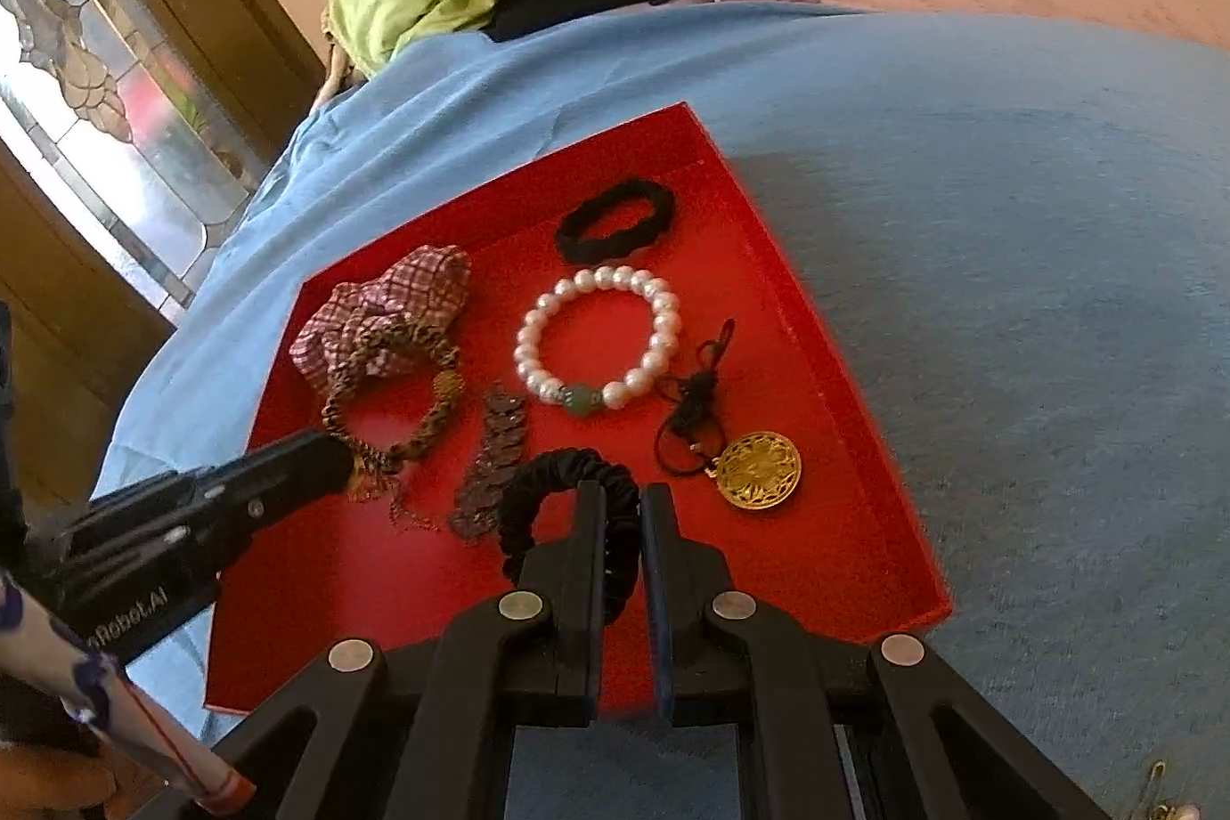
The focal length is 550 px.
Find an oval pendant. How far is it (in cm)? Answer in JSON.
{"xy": [755, 474], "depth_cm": 15.1}
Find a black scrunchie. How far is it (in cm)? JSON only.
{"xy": [572, 245], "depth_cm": 24.0}
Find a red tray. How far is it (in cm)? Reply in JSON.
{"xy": [844, 558], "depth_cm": 13.0}
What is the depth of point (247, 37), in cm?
76.1
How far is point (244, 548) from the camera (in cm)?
12.2
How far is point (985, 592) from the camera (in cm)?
10.8
